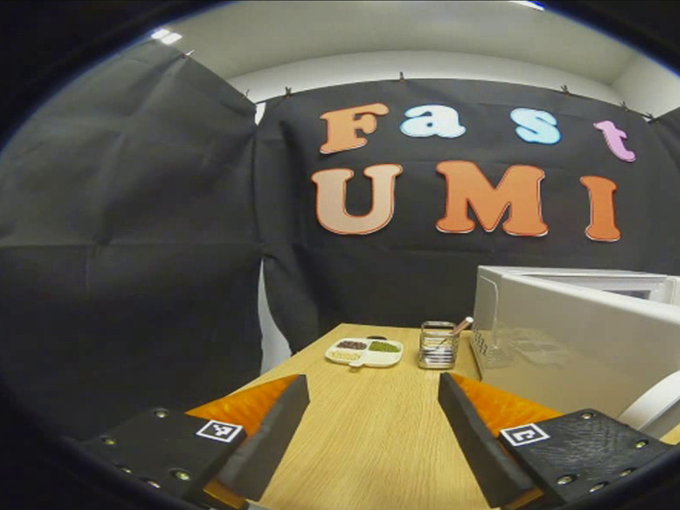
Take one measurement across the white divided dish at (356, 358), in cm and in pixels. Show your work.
Actual size ≈ 18.8 cm
Opposite edges: (324, 352), (402, 352)
Size in pixels = 402 − 324 = 78 px
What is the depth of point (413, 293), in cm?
95.1
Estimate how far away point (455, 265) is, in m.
0.901
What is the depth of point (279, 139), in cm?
101.8
